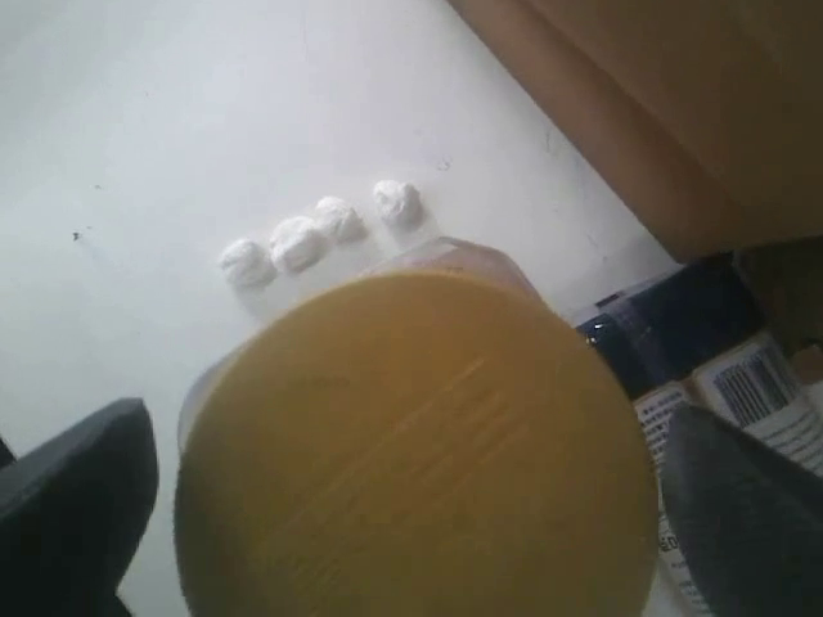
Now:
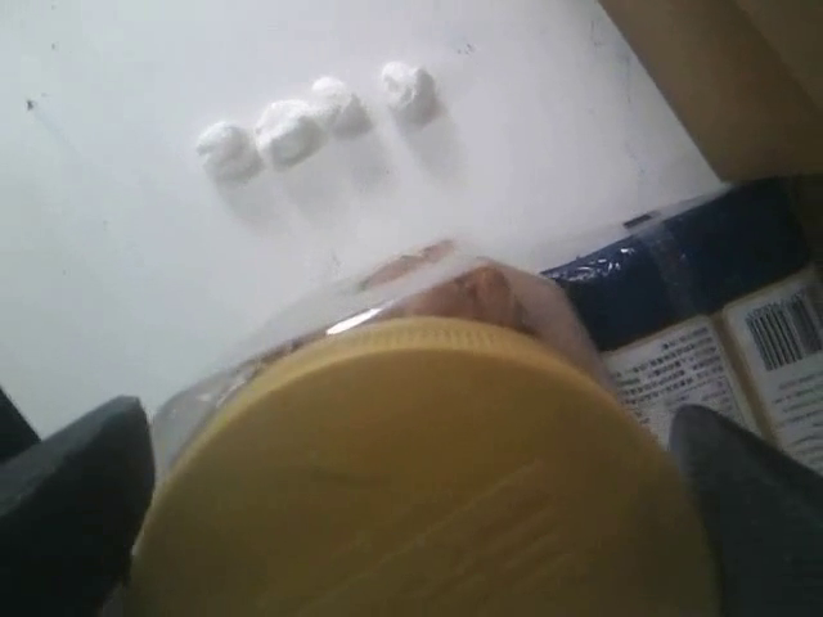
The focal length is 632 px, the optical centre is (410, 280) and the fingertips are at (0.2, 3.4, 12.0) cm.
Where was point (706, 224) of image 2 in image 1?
[665, 298]
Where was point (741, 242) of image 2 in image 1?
[699, 312]
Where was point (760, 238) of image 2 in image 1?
[715, 307]
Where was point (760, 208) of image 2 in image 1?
[711, 281]
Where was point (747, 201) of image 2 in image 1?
[699, 274]
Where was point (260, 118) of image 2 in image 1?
[273, 234]
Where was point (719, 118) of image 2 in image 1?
[660, 206]
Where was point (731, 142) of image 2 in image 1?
[673, 223]
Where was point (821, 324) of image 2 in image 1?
[781, 381]
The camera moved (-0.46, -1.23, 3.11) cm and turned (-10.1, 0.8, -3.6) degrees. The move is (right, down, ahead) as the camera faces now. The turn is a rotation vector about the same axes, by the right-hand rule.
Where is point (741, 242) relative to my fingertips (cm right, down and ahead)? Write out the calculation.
Same point in image 1: (699, 312)
Lens distortion: small
Without the rotation = (699, 312) rotated by (10.1, -0.8, 3.6) degrees = (690, 218)
Parallax in x = 690 - 741 = -51 px
Pixels from centre = 690 - 410 = 280 px
Depth = (focal length * move right - pixels from centre * move ahead) / parallax = (632 * (-0.46) - 280 * 3.11) / (-51) = (-290.72 - 870.8) / (-51) = -1161.52 / (-51) = 22.8 cm
Right of the camera = (x - centre x) * depth / focal length = (741 - 410) * 22.8 / 632 = 11.9 cm
Down from the camera = (y - centre y) * depth / focal length = (242 - 280) * 22.8 / 632 = -1.4 cm
From the fingertips = (right, down, depth) - fingertips = (11.9, -1.4, 22.8) - (0.2, 3.4, 12.0) = (11.7, -4.8, 10.8) cm
Would closing now pinch that exact spot? no
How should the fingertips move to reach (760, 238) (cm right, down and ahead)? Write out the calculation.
Same point in image 1: (715, 307)
Lens distortion: small
Without the rotation = (715, 307) rotated by (10.1, -0.8, 3.6) degrees = (707, 214)
Parallax in x = 707 - 760 = -53 px
Pixels from centre = 707 - 410 = 297 px
Depth = (focal length * move right - pixels from centre * move ahead) / parallax = (632 * (-0.46) - 297 * 3.11) / (-53) = (-290.72 - 923.67) / (-53) = -1214.39 / (-53) = 22.9 cm
Right of the camera = (x - centre x) * depth / focal length = (760 - 410) * 22.9 / 632 = 12.7 cm
Down from the camera = (y - centre y) * depth / focal length = (238 - 280) * 22.9 / 632 = -1.5 cm
From the fingertips = (right, down, depth) - fingertips = (12.7, -1.5, 22.9) - (0.2, 3.4, 12.0) = (12.5, -4.9, 10.9) cm
Would closing now pinch that exact spot? no
